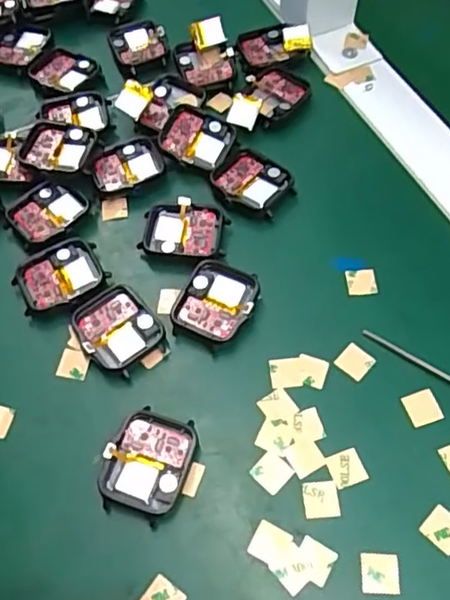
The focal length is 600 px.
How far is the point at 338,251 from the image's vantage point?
0.335 m

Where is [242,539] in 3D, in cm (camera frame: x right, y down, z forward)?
(0.8, 10.5, 26.1)

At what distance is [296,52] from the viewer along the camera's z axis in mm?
404

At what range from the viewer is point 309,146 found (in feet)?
1.214

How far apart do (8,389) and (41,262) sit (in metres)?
0.073

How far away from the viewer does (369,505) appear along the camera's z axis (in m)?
0.266

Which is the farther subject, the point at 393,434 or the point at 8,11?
the point at 8,11

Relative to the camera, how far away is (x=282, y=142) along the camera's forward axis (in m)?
0.373

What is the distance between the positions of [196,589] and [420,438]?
123 millimetres

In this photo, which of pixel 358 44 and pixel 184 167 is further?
pixel 358 44

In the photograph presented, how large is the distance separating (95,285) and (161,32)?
0.203m

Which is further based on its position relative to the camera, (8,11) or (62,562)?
(8,11)

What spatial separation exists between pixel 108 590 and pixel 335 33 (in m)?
0.377

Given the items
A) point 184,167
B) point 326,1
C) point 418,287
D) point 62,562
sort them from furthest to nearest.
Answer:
point 326,1, point 184,167, point 418,287, point 62,562

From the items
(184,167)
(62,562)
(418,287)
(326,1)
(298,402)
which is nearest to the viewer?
(62,562)

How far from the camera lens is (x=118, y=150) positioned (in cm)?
36.7

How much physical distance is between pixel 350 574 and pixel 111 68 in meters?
0.343

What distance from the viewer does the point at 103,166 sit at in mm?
364

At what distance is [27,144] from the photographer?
365mm

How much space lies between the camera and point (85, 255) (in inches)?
13.04

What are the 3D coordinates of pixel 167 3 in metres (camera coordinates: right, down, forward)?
(-0.046, -0.237, 0.476)

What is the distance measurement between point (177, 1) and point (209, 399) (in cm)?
34.3

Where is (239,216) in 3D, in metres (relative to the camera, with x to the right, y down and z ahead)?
(0.008, -0.049, 0.346)
